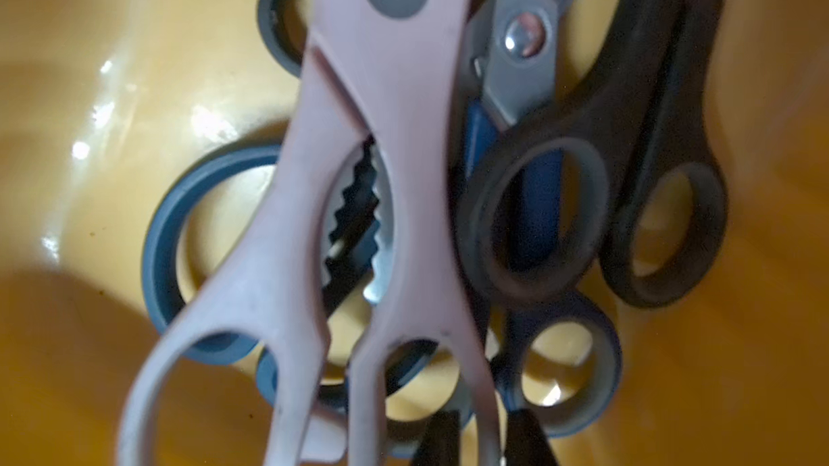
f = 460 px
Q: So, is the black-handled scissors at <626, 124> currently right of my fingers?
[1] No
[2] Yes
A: 2
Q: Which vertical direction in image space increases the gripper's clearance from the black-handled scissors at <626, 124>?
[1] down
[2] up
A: 1
